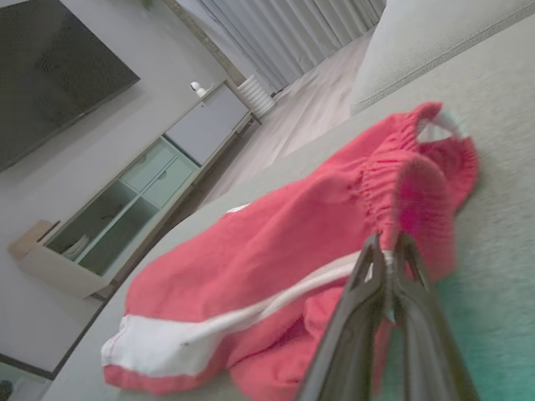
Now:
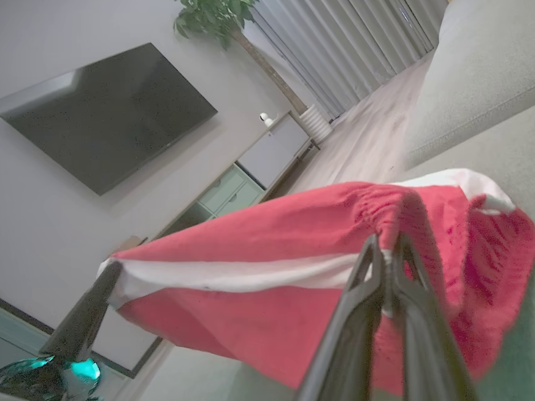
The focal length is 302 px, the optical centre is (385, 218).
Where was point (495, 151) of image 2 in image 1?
[452, 71]
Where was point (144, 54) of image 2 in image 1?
[46, 9]
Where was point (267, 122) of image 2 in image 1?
[200, 92]
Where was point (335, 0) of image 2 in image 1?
out of view
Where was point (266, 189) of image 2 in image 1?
[201, 166]
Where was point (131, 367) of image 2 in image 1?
[52, 368]
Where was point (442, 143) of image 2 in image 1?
[393, 91]
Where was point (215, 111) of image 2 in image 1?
[136, 78]
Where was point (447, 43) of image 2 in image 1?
[395, 1]
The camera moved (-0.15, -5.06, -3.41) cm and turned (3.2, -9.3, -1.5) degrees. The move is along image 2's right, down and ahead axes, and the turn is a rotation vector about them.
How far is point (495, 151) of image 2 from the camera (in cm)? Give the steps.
Same point in image 1: (452, 71)
Lens distortion: small
With the camera's turn undone = (452, 71) rotated by (-3.2, 9.3, 1.5) degrees = (507, 87)
Shift in y = 87 − 151 = -64 px
Pixels from centre = 87 − 218 = -131 px
Depth = (focal length × move down − pixels from centre × move ahead) ÷ shift = (302 × (-5.06) − (-131) × (-3.41)) ÷ (-64) = (-1528.12 − 446.71) ÷ (-64) = -1974.83 ÷ (-64) = 30.9 cm
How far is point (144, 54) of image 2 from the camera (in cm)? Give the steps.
Same point in image 1: (46, 9)
Lens distortion: too large to triangulate
Depth by eye ≈ 225.7 cm
